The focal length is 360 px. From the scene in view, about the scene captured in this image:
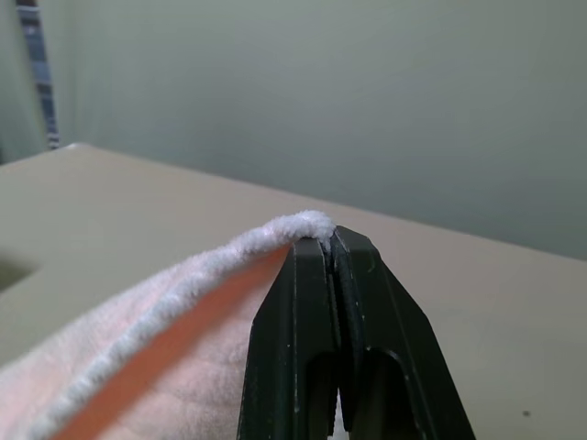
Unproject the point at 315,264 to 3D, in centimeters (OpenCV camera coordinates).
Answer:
(0.6, 1.0, 7.8)

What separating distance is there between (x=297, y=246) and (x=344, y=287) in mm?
18

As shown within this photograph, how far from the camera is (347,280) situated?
7.3 centimetres

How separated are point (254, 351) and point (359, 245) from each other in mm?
34

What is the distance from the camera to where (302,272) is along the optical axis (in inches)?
2.94

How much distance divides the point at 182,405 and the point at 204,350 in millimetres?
18

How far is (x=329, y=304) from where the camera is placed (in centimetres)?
6.8

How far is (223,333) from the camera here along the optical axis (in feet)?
0.309

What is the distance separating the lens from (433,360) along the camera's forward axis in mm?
60

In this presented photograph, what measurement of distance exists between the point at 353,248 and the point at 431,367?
0.029 meters

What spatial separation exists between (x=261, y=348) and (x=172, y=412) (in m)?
0.056

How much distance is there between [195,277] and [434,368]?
60 mm

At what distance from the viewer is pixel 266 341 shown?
63mm

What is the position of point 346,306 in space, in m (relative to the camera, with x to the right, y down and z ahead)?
(0.011, 0.017, 0.069)

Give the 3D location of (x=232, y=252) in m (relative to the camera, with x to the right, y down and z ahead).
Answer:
(-0.015, 0.009, 0.094)

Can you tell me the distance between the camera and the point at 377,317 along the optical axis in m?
0.064

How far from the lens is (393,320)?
6.4 cm

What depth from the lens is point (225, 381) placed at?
0.094 metres
